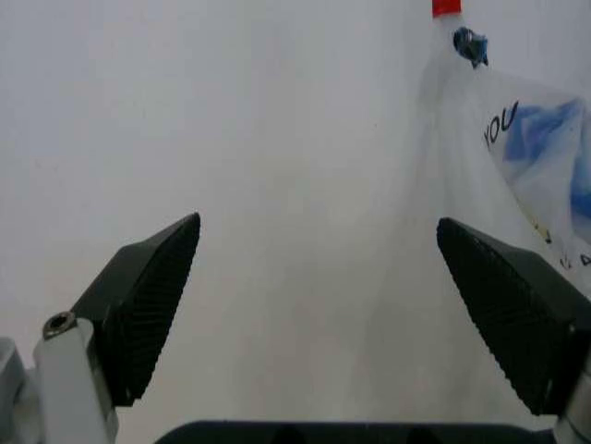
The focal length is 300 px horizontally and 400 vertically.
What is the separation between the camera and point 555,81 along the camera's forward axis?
0.53 m

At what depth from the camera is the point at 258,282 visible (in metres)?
0.53

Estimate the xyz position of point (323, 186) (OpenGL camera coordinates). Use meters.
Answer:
(0.052, 0.049, -0.512)

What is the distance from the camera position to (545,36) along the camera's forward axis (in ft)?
1.69

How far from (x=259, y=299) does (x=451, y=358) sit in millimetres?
397

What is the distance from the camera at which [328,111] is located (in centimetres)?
49.4

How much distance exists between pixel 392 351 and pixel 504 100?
39.7 cm

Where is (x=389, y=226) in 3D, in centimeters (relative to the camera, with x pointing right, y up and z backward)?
(17.3, -0.2, -53.7)

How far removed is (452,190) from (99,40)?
0.61 m

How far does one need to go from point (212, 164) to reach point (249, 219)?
0.09 metres

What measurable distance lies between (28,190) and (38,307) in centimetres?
14.7

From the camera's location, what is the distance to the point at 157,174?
1.572ft

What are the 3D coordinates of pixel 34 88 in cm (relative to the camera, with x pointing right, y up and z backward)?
(-38.6, 15.2, -44.1)

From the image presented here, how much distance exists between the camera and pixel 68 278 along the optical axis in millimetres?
489

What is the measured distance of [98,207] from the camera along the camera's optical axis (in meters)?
0.48

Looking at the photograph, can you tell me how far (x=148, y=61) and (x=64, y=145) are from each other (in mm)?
164

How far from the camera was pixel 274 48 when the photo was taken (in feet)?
1.54

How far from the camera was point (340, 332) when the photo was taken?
0.56 m
